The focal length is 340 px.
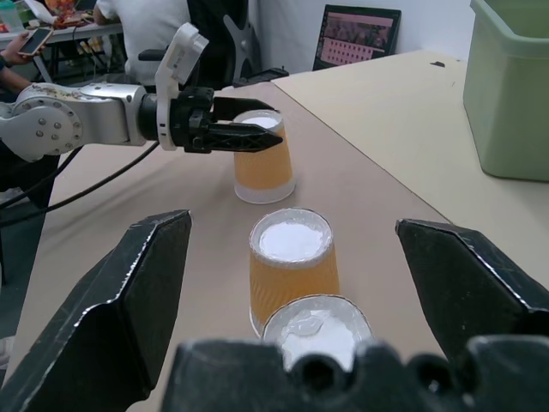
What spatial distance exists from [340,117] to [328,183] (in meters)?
0.20

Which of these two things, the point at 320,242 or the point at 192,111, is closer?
the point at 320,242

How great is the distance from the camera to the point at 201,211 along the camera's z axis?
1.224 feet

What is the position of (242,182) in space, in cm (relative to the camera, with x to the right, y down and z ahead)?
(-2.9, -2.3, 37.3)

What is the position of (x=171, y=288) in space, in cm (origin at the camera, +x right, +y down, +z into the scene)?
(-2.3, 2.1, 8.2)

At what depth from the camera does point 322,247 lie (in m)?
0.21

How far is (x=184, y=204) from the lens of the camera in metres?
0.39

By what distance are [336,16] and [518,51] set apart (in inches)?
37.87

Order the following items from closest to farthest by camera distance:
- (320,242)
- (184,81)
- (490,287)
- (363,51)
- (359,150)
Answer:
(490,287) < (320,242) < (184,81) < (359,150) < (363,51)

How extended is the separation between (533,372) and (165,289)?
68mm

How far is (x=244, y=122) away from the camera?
348 mm

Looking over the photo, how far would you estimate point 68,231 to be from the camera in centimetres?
35.8

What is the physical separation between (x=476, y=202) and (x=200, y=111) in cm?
30.1

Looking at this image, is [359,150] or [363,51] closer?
[359,150]

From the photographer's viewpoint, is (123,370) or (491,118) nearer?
(123,370)

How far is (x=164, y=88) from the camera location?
319 millimetres

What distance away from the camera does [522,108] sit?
32.9 centimetres

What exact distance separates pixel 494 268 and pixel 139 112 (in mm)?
336

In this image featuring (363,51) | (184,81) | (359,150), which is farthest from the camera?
(363,51)

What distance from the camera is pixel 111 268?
0.06m

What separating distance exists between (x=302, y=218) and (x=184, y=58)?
190 mm

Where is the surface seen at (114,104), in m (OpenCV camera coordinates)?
(-0.148, -0.094, 0.324)

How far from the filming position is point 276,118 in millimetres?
354
